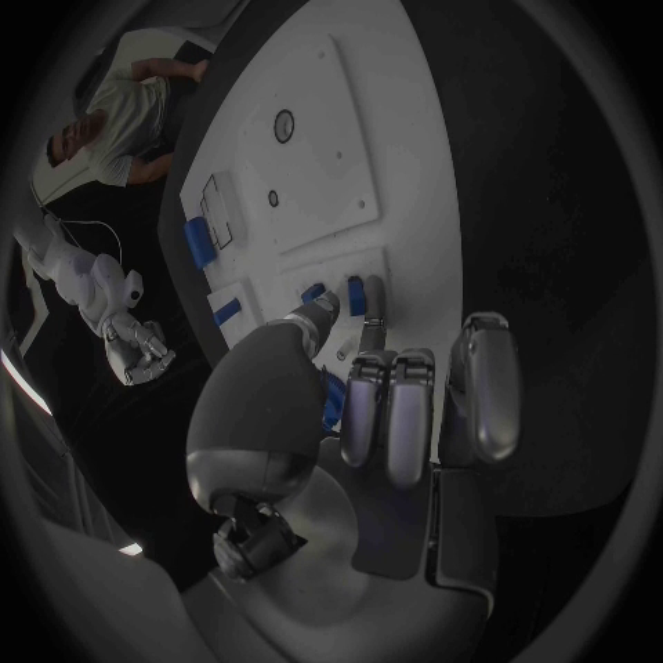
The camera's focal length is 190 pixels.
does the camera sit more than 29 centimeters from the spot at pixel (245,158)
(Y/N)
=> N.
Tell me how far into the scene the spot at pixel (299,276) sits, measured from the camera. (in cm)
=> Approx. 16.7 centimeters.
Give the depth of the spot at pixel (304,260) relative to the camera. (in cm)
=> Approx. 16.6 centimeters.
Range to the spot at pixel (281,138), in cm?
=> Approx. 11.6 centimeters.
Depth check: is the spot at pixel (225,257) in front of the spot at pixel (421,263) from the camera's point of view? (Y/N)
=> N.
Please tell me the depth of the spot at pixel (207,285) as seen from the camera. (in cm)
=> Approx. 34.3 centimeters.
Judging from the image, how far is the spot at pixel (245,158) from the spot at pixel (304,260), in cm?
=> Approx. 10.5 centimeters.
